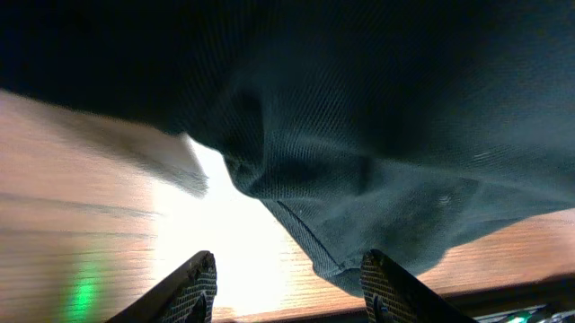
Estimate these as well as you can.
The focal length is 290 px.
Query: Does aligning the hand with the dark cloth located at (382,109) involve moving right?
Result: Yep
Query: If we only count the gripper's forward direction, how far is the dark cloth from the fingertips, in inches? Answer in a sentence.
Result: The dark cloth lies ahead of the gripper tips, along the gripper axis, by 0.5 inches.
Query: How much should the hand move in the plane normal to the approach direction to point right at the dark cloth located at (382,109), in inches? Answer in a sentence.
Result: The gripper should go 1.1 inches to the right and 1.9 inches up.
